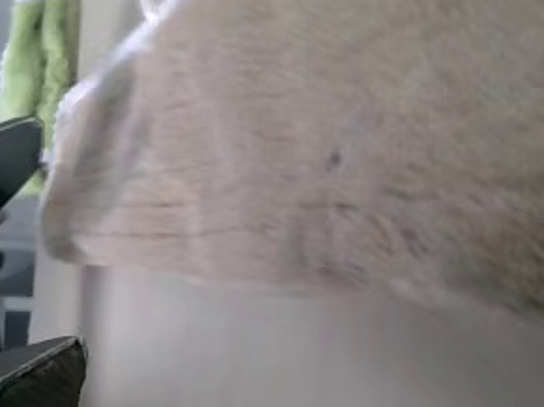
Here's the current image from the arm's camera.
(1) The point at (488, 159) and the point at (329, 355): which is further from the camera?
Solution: the point at (329, 355)
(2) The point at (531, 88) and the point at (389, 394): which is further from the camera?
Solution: the point at (389, 394)
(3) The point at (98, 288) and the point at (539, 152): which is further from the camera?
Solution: the point at (98, 288)
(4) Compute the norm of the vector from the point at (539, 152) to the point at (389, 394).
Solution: 2.9 in
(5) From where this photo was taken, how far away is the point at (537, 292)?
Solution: 3.4 in
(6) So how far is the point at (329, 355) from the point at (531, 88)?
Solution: 3.6 in
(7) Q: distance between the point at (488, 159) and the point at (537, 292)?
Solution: 0.7 in
